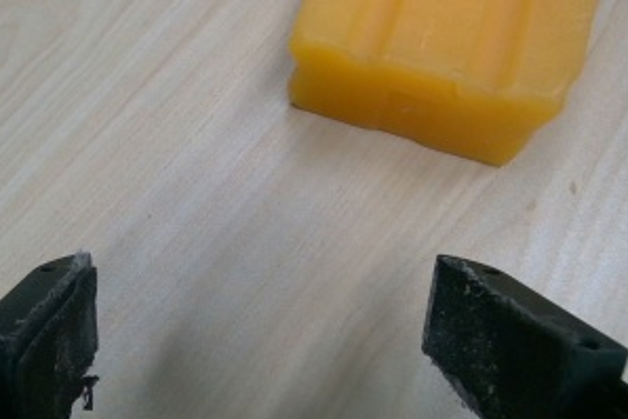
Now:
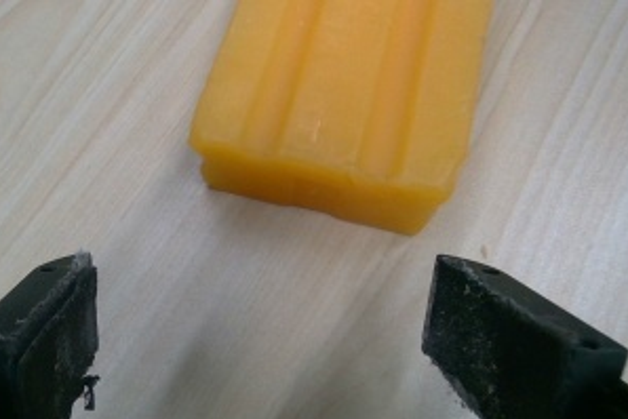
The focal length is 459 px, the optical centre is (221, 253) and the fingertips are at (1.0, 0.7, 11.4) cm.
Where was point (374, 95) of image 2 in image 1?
[485, 6]
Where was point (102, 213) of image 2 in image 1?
[180, 123]
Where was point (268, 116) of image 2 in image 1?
[377, 15]
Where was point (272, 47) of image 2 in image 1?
out of view
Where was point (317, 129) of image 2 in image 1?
[424, 36]
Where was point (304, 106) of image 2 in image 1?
[415, 5]
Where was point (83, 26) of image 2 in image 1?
out of view
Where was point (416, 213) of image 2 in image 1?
[513, 136]
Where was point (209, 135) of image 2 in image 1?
[313, 35]
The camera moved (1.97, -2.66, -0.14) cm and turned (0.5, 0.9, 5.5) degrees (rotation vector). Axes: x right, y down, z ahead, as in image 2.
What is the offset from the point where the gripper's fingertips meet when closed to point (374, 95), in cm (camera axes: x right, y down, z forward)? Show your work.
Same point in image 1: (485, 6)
Lens distortion: small
Without the rotation = (485, 6) rotated by (-0.5, -0.9, -5.5) degrees = (450, -10)
Shift in y = -10 − 95 = -105 px
Pixels from centre = -10 − 253 = -263 px
Depth = (focal length × move down − pixels from centre × move ahead) / shift = (459 × (-2.66) − (-263) × (-0.14)) / (-105) = (-1220.94 − 36.82) / (-105) = -1257.76 / (-105) = 12.0 cm
Right of the camera = (x − centre x) × depth / focal length = (374 − 221) × 12.0 / 459 = 4.0 cm
Down from the camera = (y − centre y) × depth / focal length = (95 − 253) × 12.0 / 459 = -4.1 cm
Offset = (right, down, depth) − fingertips = (4.0, -4.1, 12.0) − (1.0, 0.7, 11.4) = (3.0, -4.8, 0.6) cm
Between the fingers? no
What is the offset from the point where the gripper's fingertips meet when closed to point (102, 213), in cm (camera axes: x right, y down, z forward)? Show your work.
Same point in image 1: (180, 123)
Lens distortion: small
Without the rotation = (180, 123) rotated by (-0.5, -0.9, -5.5) degrees = (161, 132)
Shift in y = 132 − 213 = -81 px
Pixels from centre = 132 − 253 = -121 px
Depth = (focal length × move down − pixels from centre × move ahead) / shift = (459 × (-2.66) − (-121) × (-0.14)) / (-81) = (-1220.94 − 16.94) / (-81) = -1237.88 / (-81) = 15.3 cm
Right of the camera = (x − centre x) × depth / focal length = (102 − 221) × 15.3 / 459 = -4.0 cm
Down from the camera = (y − centre y) × depth / focal length = (213 − 253) × 15.3 / 459 = -1.3 cm
Offset = (right, down, depth) − fingertips = (-4.0, -1.3, 15.3) − (1.0, 0.7, 11.4) = (-5.0, -2.0, 3.9) cm
Between the fingers? no
